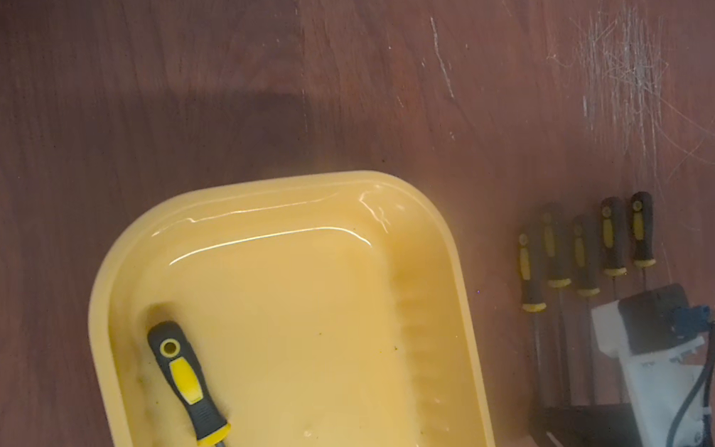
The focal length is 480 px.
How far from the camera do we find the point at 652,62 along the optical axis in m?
0.434

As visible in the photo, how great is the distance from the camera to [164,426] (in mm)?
251

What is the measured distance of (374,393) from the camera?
29.2cm

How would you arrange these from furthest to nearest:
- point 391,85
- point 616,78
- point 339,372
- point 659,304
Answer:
1. point 616,78
2. point 391,85
3. point 339,372
4. point 659,304

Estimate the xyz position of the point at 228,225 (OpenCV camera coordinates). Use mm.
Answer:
(-64, 3, 261)

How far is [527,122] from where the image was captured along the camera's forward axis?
0.366m

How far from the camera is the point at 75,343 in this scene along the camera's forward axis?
250mm

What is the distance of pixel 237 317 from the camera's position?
0.886ft

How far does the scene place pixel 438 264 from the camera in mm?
257

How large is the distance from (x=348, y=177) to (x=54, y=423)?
0.175 metres

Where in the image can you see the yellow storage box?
(477, 354)

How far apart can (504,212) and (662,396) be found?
6.40 inches

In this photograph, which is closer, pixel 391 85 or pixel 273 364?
pixel 273 364

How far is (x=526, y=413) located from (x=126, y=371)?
261 millimetres

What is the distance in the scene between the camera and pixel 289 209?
26.5cm

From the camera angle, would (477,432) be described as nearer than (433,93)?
Yes

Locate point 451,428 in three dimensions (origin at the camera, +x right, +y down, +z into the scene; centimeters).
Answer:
(5.6, 11.5, 27.0)

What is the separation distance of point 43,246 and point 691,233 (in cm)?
51.3
